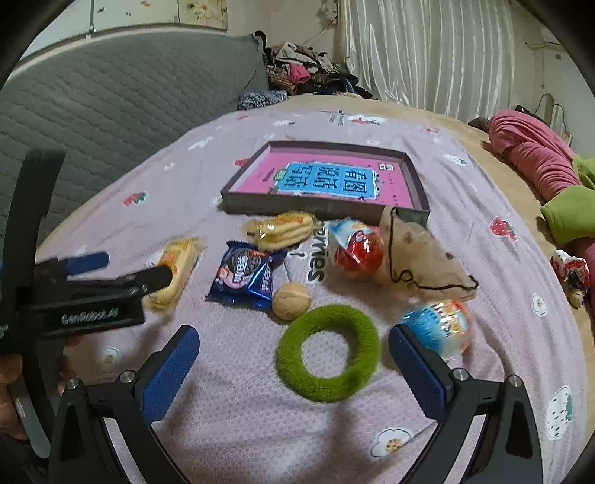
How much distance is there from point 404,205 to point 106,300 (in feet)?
1.205

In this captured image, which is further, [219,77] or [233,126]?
[219,77]

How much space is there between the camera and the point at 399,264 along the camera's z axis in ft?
0.547

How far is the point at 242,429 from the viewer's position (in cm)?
12.6

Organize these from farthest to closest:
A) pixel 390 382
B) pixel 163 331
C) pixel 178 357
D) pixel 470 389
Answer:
pixel 163 331
pixel 390 382
pixel 178 357
pixel 470 389

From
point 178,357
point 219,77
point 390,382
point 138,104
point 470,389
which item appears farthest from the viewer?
point 219,77

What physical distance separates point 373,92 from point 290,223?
2.458 metres

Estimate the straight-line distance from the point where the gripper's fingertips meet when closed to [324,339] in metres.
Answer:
0.060

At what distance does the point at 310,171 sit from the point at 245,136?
30.8cm

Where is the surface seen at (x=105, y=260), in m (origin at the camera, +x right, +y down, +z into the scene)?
(-0.207, 0.000, 0.186)

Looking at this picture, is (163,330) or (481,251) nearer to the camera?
(163,330)

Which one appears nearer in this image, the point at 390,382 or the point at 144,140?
the point at 390,382

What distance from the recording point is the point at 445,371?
0.066 m

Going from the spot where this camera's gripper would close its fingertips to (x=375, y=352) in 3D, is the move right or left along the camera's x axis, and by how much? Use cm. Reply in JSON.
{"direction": "right", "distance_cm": 5.7}

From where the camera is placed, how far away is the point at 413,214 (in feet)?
0.877

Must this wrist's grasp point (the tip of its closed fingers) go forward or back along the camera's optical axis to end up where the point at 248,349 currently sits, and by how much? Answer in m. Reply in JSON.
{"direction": "forward", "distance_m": 0.046}

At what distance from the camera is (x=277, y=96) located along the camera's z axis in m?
1.146

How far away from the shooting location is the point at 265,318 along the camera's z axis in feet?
0.650

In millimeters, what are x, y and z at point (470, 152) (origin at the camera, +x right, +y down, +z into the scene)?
(603, -372, 544)

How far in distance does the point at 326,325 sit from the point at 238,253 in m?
0.119

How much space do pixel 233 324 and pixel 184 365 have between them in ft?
0.340

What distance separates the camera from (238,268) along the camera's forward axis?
220 mm

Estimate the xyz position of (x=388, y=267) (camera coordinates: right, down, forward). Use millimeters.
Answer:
(76, 5, 175)

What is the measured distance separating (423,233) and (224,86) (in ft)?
4.224

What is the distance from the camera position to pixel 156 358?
77 millimetres

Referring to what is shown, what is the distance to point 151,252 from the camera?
26.7 centimetres

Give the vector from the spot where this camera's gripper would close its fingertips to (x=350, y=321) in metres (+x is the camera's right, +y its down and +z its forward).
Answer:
(0.042, 0.011, 0.041)
